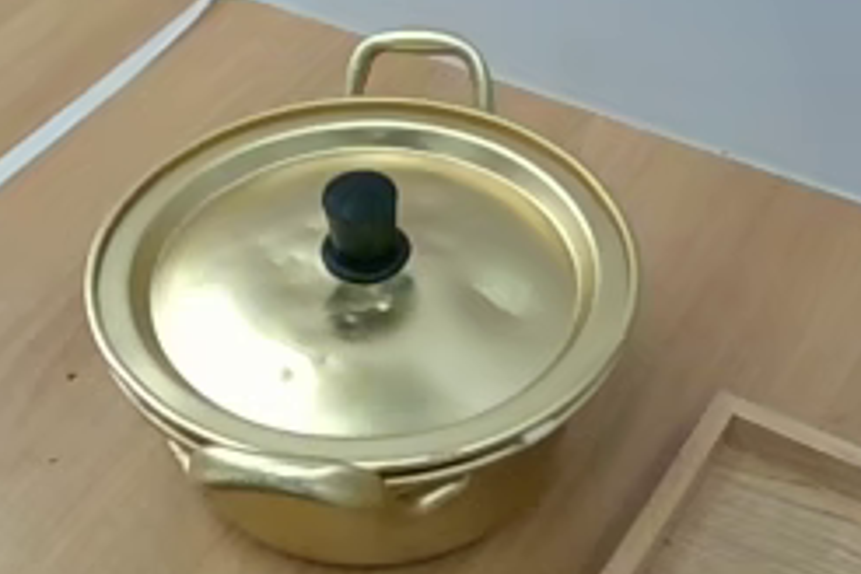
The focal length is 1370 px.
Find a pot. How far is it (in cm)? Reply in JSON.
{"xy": [365, 299], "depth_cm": 41.1}
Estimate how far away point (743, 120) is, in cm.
56.1
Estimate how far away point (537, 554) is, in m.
0.44
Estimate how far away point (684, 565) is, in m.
0.42
